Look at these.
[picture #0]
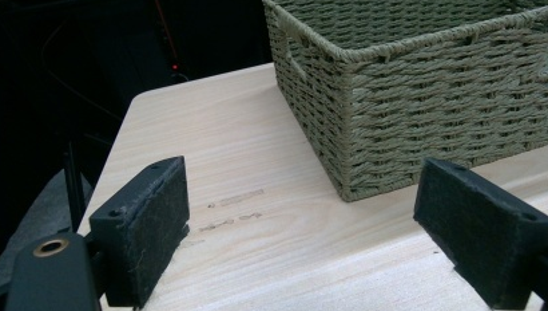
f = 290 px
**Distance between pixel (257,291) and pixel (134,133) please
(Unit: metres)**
0.291

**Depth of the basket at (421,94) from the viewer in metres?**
0.193

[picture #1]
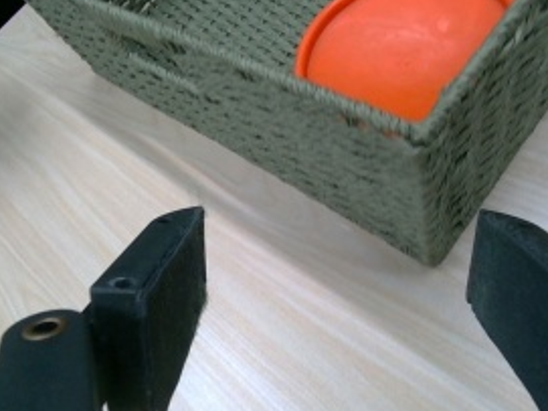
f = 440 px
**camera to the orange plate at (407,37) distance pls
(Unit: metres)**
0.287

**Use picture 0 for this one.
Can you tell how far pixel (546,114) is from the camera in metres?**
0.229

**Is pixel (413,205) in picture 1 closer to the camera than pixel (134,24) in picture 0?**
Yes

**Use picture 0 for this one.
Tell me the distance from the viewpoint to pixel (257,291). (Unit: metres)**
0.191

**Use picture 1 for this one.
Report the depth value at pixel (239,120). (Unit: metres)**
0.250

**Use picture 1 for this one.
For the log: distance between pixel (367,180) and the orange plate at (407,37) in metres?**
0.143

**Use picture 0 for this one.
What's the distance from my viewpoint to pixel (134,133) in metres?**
0.389

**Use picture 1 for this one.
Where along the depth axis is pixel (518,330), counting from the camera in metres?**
0.081

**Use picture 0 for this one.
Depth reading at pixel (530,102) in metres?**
0.219

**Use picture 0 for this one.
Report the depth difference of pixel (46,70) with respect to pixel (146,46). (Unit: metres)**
-0.175

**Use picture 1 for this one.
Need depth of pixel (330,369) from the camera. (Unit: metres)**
0.234

